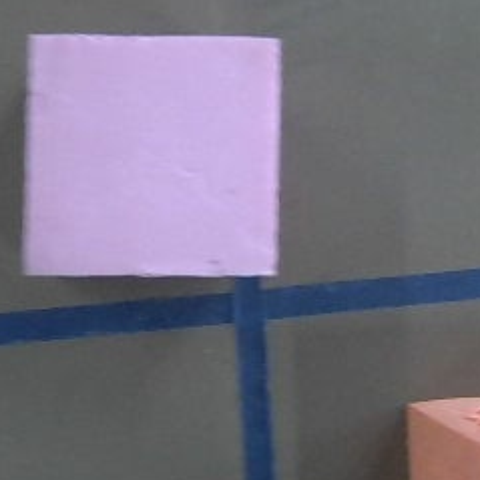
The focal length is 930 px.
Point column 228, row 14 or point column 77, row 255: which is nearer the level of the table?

point column 228, row 14

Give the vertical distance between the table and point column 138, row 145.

2.3 inches

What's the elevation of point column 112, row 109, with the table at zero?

2.3 inches

